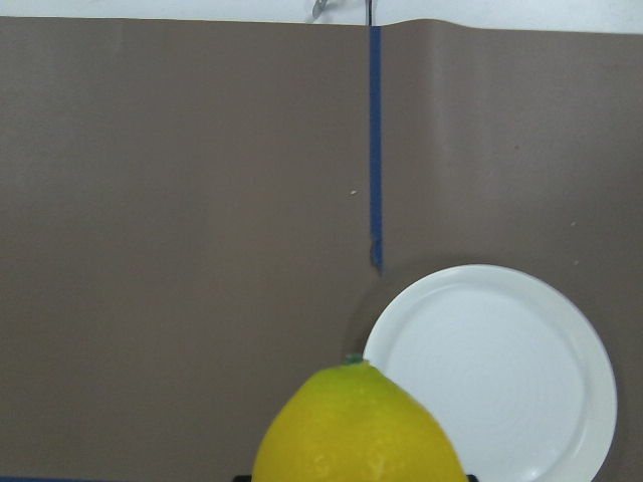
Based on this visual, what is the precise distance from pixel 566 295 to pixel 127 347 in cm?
34.4

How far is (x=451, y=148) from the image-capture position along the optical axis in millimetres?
390

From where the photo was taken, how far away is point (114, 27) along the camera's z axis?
1.337ft

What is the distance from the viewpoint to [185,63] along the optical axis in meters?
0.40

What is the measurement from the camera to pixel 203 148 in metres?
0.39

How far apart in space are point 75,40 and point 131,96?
75 millimetres

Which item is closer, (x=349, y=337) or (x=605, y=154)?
(x=349, y=337)

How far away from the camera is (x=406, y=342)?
0.35 m

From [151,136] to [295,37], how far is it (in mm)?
151

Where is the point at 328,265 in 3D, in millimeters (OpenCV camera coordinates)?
(5, 18, 370)

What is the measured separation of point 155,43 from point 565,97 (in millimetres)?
358

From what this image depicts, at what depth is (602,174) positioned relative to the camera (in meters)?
0.39

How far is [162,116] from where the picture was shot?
0.39 m

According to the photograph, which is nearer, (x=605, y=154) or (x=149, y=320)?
(x=149, y=320)

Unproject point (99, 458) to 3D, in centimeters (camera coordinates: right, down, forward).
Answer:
(-16.3, 15.9, 34.2)

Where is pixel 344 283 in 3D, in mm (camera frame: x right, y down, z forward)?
(18, 32, 368)

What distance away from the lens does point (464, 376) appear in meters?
0.35

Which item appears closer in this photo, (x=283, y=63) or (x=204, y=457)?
(x=204, y=457)

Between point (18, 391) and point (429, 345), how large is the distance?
0.31 m

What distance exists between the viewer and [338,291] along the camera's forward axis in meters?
0.37

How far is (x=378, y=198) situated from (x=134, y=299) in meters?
0.21
